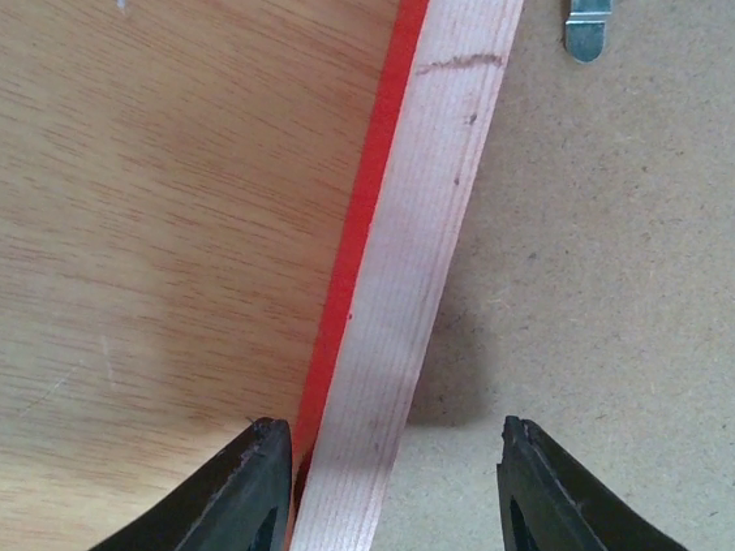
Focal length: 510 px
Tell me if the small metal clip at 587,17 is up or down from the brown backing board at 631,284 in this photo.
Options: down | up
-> up
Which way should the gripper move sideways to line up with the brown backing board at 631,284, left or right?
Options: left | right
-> right
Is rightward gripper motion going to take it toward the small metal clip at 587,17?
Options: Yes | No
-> Yes
